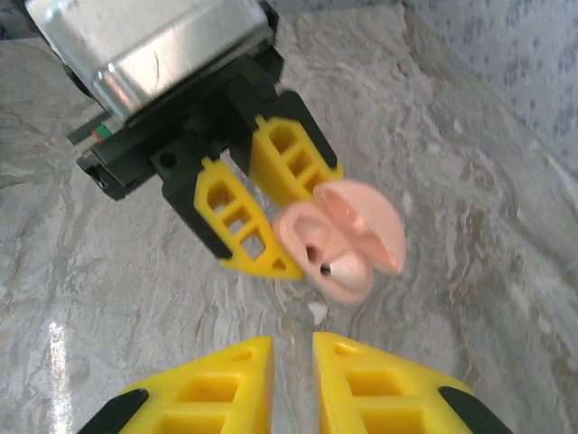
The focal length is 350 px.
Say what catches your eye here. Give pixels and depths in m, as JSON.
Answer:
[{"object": "case", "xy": [339, 237], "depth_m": 0.140}]

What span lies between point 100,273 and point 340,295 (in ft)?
0.938

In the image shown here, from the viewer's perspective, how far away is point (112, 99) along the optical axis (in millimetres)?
72

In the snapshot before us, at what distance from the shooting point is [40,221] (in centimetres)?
36.3

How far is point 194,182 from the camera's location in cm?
13.0

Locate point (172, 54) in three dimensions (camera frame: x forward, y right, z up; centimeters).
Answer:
(7.2, -2.4, 3.3)

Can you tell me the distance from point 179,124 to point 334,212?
0.068m

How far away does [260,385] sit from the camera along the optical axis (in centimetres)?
6.6

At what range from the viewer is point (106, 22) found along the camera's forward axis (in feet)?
0.220

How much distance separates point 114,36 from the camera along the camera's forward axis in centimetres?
6.8

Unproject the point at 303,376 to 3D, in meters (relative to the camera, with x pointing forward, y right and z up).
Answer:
(0.309, 0.012, -0.140)

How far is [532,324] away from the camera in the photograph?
1.173 feet

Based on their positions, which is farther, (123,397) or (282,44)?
(282,44)

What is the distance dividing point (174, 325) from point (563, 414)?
358 millimetres

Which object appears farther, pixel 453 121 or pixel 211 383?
pixel 453 121

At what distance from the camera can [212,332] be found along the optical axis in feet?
1.053

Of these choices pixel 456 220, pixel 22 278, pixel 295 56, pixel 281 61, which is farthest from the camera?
pixel 295 56

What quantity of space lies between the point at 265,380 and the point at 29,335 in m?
0.328
